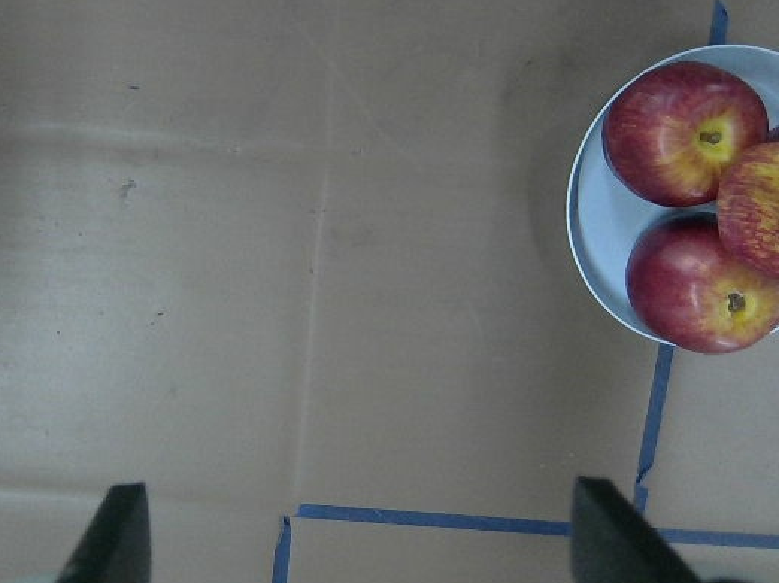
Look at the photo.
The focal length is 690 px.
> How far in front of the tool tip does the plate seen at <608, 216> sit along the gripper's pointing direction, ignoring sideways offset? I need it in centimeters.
About 27.8 cm
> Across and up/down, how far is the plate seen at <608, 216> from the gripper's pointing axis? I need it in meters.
Right by 0.176 m, then up by 0.046 m
